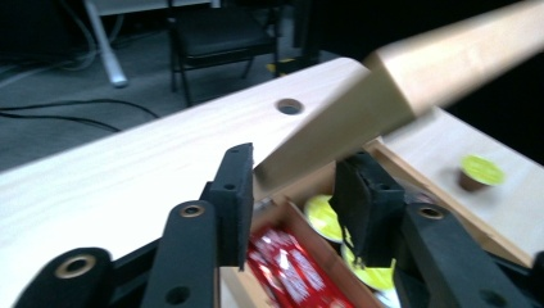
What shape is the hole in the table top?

Round

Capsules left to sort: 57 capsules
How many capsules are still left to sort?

57 capsules

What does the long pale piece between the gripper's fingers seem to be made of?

Light-coloured wood

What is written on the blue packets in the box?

The packets in the box are red, not blue.

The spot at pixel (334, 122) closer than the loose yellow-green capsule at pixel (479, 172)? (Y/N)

Y

